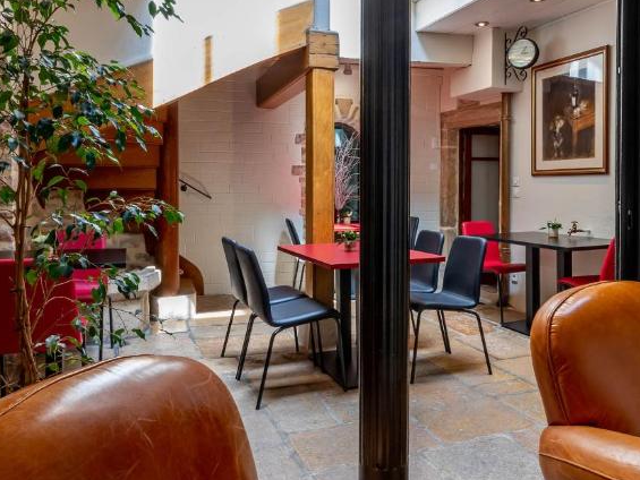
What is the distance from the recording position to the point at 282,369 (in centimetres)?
365

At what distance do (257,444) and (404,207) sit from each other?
1.59m

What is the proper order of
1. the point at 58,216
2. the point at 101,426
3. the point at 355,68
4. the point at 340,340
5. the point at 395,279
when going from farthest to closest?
the point at 355,68 → the point at 340,340 → the point at 58,216 → the point at 395,279 → the point at 101,426

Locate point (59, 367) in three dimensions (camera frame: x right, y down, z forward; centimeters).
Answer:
(-92, 44, 207)

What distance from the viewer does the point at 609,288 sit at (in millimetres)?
1490

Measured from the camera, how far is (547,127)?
197 inches

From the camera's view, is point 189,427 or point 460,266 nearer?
point 189,427

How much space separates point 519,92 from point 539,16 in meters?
0.82

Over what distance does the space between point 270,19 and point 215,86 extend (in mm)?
2438

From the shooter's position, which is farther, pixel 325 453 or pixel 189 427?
pixel 325 453

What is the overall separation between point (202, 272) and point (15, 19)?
4.83 meters

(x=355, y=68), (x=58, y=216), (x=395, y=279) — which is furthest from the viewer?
(x=355, y=68)

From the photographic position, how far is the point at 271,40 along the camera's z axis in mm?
3975

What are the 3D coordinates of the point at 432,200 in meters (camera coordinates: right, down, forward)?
(1.41, -0.50, 6.83)

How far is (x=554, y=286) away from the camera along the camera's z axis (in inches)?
194

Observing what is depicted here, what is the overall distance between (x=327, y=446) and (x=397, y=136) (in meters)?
1.64

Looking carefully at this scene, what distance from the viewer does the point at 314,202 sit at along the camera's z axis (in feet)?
13.4

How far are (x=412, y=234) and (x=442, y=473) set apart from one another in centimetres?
356

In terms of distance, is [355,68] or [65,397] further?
[355,68]

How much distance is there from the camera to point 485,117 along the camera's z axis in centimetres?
594

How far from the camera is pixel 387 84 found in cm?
141

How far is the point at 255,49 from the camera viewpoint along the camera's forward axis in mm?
3908

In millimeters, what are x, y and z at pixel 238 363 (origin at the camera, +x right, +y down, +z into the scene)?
(-509, 779, 3651)
